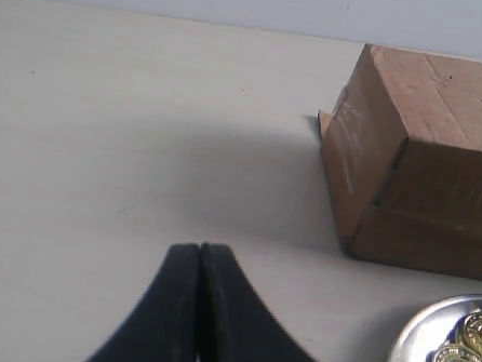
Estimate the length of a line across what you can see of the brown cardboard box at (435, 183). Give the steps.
Actual size ≈ 16.4 cm
Endpoints: (422, 269), (456, 59)
Size in pixels = √((456 − 422)² + (269 − 59)²) = 213 px
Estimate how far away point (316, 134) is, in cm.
50.0
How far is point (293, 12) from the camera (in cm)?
67.7
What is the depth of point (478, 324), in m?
0.328
